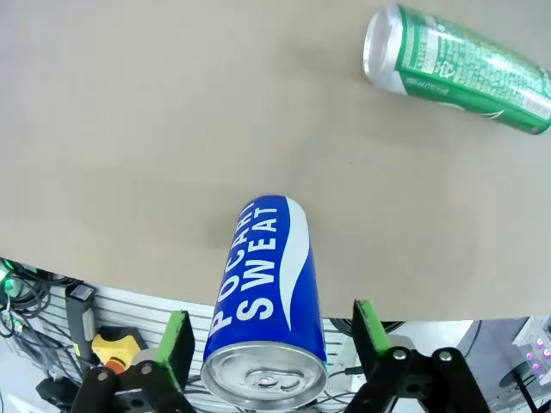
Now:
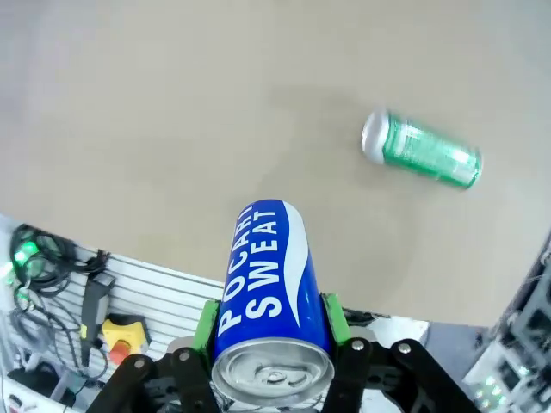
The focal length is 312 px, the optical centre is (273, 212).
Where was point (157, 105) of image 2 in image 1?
[52, 74]
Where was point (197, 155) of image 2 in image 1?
[110, 130]
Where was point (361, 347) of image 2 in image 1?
on the gripper
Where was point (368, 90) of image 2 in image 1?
out of view
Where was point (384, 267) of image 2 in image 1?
[421, 259]
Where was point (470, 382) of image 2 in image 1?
[519, 344]
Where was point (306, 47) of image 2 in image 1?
out of view
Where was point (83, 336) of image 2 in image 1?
[78, 354]
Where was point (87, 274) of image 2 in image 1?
[64, 287]
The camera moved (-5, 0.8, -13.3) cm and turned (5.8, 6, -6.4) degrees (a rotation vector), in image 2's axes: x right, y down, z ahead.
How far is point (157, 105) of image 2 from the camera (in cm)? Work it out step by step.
In image 1: (52, 74)
Lens distortion: too large to triangulate
Depth ≈ 30.1 cm
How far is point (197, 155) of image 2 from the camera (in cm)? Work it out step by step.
In image 1: (110, 130)
Lens distortion: too large to triangulate
Depth ≈ 32.5 cm
